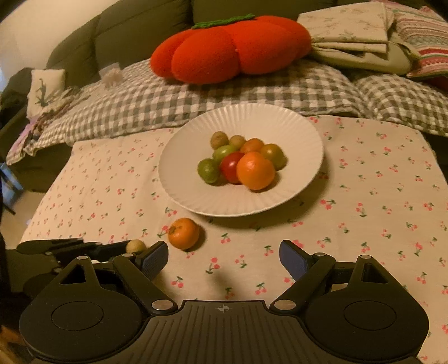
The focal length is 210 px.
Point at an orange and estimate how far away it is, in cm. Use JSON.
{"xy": [255, 171], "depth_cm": 21.6}
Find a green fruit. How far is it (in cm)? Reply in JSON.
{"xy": [209, 172], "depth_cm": 25.1}
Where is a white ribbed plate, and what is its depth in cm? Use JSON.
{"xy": [282, 126], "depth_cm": 28.9}
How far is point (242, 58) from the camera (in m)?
0.307
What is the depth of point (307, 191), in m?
0.242
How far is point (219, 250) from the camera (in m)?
0.220
